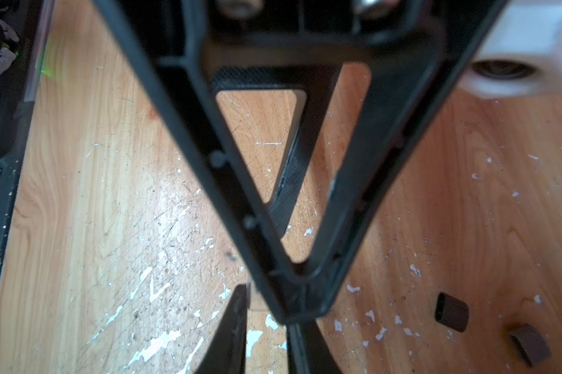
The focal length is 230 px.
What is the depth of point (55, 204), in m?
0.190
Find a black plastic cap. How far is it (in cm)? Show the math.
Position in the image: (451, 312)
Edge pixels: (445, 325), (457, 299)
Size in the image = sqrt((457 - 445)^2 + (325 - 299)^2) = 29 px
Physical size: about 1.7 cm
Depth = focal length * physical size / size in the image = 230 * 1.7 / 29 = 13.5 cm
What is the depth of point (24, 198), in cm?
19.3
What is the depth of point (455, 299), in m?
0.150
